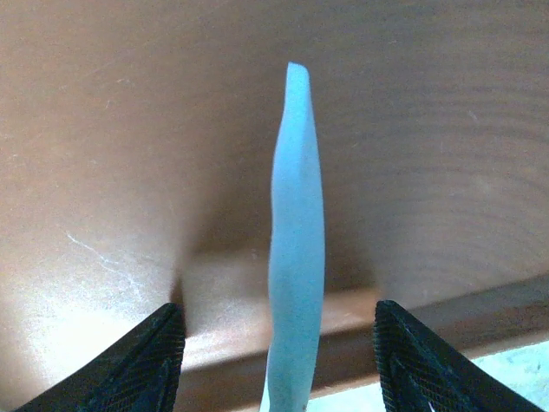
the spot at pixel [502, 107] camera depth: 8.2 cm
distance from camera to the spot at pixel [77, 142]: 8.0 cm
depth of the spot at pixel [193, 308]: 9.4 cm
